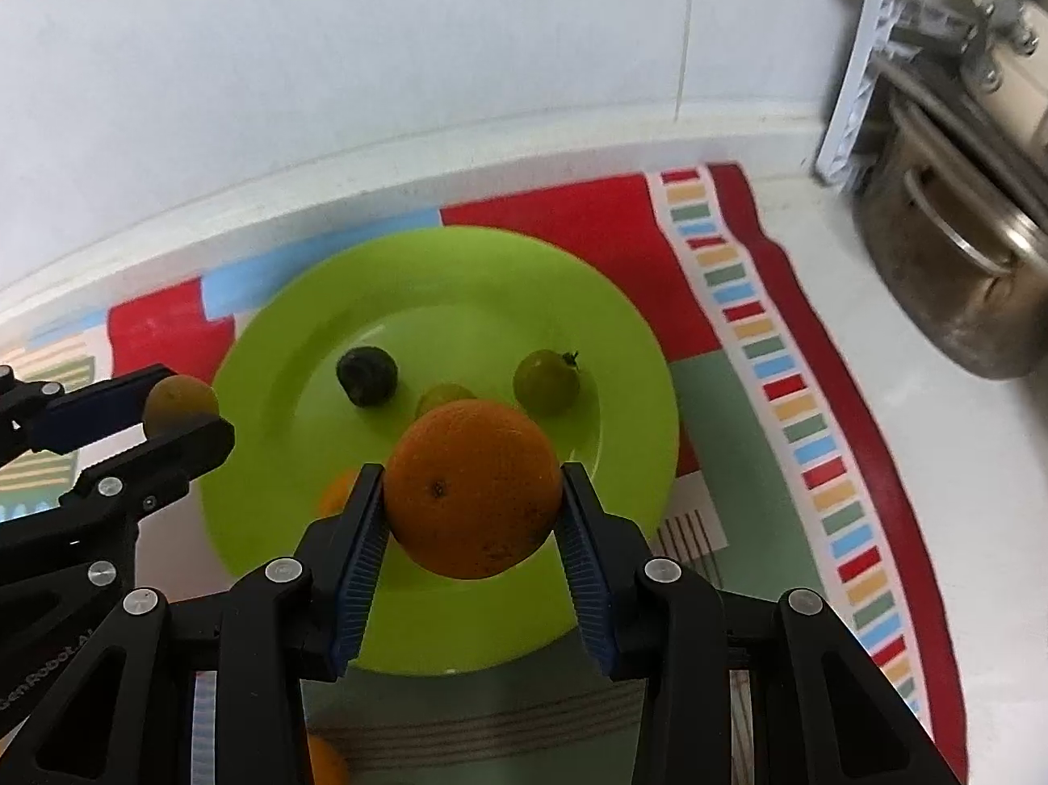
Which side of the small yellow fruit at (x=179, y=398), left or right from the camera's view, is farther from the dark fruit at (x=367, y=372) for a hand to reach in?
left
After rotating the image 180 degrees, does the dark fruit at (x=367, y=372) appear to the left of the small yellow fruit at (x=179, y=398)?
yes
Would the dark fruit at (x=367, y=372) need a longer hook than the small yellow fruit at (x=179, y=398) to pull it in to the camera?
yes
